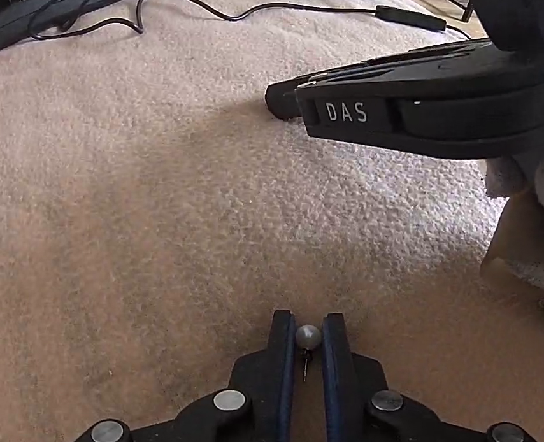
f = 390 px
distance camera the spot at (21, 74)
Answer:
7.6 in
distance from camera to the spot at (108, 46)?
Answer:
8.6 in
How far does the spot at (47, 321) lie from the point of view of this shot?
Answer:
4.2 in
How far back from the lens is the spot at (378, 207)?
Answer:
6.1 in
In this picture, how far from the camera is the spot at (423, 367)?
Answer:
4.4 in
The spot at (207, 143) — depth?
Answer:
6.6 in
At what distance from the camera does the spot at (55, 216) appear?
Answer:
5.2 in
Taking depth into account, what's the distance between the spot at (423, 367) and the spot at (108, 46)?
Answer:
9.6 in
